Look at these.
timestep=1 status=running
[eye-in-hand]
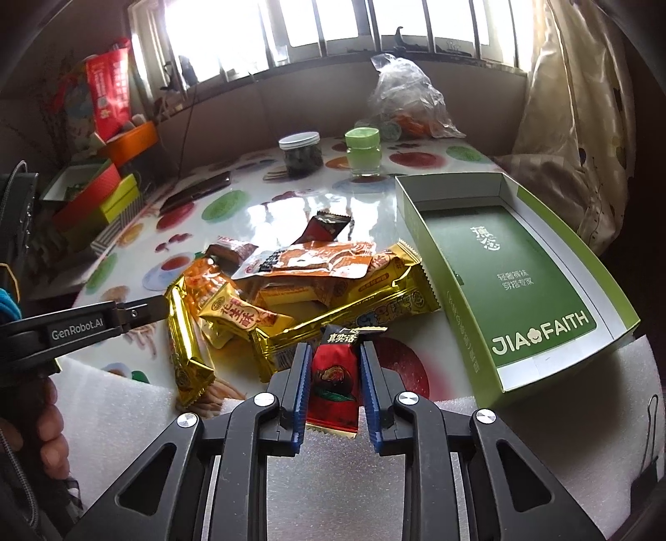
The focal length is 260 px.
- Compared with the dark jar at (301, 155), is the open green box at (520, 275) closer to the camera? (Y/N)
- Y
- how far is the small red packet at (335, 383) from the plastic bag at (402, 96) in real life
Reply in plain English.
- I'd say 20.9in.
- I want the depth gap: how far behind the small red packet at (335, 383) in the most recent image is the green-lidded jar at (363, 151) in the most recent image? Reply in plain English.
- 8.9in, approximately.
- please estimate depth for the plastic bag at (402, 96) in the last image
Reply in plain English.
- 15.8in.
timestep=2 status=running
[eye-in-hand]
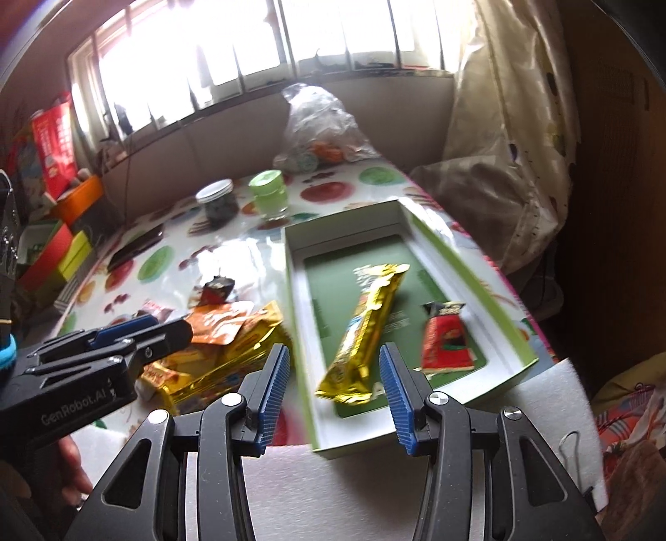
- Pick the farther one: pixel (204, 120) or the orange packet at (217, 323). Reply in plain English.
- Pixel (204, 120) is farther.
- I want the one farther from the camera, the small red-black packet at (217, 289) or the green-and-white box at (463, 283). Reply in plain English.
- I'd go with the small red-black packet.
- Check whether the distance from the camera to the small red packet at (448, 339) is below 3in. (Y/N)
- N
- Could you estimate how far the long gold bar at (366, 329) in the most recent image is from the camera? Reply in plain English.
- Roughly 7.2in from the viewpoint.
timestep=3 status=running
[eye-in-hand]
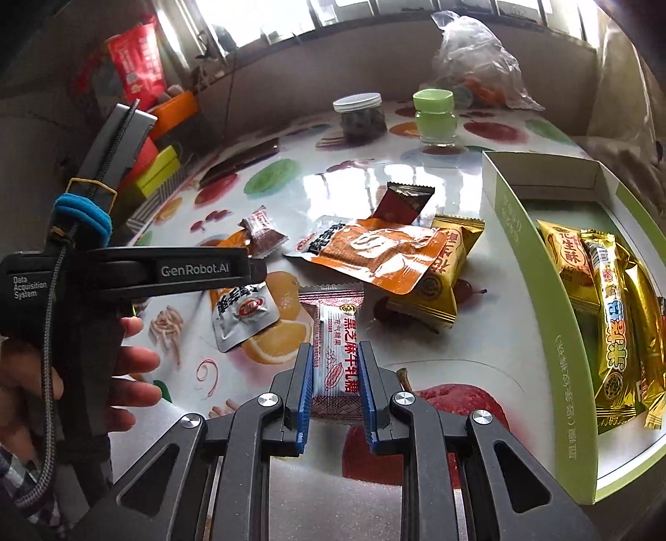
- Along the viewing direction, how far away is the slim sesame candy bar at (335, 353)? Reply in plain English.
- 4.4in, roughly.
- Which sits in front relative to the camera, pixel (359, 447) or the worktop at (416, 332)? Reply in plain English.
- Pretty sure it's pixel (359, 447).
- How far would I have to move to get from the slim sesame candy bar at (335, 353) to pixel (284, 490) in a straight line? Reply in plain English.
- Looks like 3.0in.
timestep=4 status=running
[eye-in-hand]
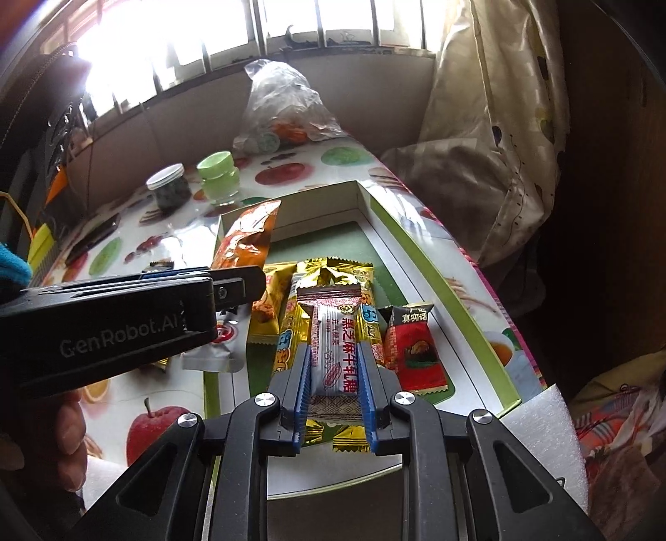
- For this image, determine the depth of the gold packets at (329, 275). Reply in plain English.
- It's roughly 7.0in from the lens.
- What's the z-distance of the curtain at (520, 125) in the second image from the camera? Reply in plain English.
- The depth is 14.3in.
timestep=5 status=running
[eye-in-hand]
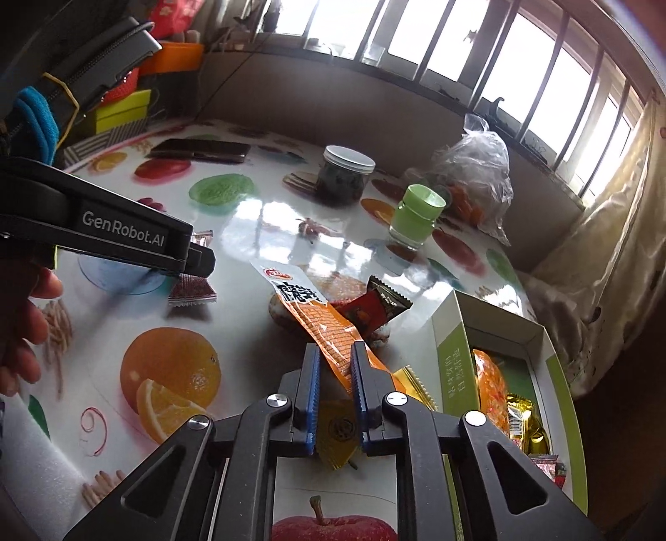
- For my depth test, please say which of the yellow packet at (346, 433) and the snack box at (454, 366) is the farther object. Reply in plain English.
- The snack box is deeper.
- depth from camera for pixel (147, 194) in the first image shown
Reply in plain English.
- Approximately 22.4in.
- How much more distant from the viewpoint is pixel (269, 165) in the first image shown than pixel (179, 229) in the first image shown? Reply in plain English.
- 4.9in farther.
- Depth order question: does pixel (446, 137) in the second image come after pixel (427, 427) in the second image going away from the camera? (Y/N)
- Y
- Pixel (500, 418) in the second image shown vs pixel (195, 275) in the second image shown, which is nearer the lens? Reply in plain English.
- Pixel (500, 418) in the second image shown is nearer.
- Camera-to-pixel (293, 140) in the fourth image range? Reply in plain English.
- Approximately 17.9in.
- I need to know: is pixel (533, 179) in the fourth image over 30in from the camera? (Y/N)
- N
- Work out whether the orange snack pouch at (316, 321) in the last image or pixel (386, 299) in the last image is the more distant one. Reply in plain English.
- Farther: pixel (386, 299) in the last image
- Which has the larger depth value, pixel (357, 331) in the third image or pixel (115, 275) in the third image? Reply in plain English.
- The more distant is pixel (357, 331) in the third image.
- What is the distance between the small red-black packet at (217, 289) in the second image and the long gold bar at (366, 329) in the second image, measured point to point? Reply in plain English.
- I get 6.2in.
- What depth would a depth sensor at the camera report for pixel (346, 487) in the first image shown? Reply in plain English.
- It's about 4.0in away.
